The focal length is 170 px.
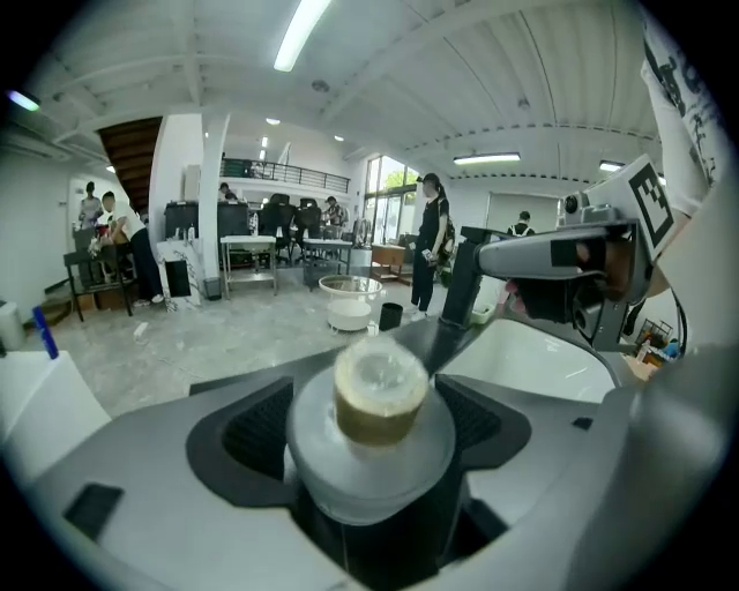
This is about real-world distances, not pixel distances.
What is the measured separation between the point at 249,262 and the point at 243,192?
663.1cm

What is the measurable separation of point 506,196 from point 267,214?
5.863 meters

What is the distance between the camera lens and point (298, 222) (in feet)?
9.758

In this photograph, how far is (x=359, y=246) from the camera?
7.922 metres

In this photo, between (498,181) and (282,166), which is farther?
(282,166)

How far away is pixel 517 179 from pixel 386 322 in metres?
5.302

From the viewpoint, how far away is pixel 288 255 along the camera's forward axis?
3.527 metres

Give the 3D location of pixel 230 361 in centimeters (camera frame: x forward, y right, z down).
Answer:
(123.7, -123.3, 60.1)

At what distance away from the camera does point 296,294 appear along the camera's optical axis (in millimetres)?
2742

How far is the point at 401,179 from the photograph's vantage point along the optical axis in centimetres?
613.2

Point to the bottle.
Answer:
(378, 393)

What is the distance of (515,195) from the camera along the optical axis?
361.5 cm

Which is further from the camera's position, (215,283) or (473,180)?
(473,180)

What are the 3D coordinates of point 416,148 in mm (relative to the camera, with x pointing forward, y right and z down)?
(3286, 1062, -3388)

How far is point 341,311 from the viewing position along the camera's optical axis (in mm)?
1845

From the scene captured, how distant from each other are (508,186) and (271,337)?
6241 millimetres

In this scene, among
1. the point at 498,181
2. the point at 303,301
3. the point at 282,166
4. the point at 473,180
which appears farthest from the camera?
the point at 282,166

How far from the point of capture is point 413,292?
235.1 cm
